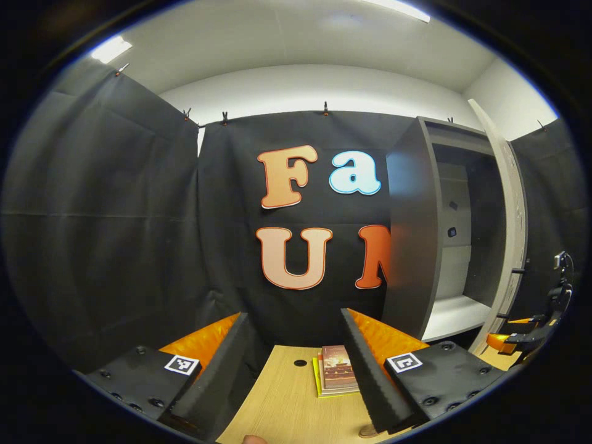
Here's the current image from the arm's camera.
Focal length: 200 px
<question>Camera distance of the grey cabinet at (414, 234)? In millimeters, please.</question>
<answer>491 mm</answer>
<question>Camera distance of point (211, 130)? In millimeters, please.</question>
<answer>952 mm</answer>
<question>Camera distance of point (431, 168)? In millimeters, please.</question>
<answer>364 mm</answer>
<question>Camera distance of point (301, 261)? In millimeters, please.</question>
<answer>859 mm</answer>
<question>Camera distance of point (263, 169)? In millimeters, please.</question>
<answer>931 mm</answer>
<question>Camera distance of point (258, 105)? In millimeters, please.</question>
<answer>1027 mm</answer>
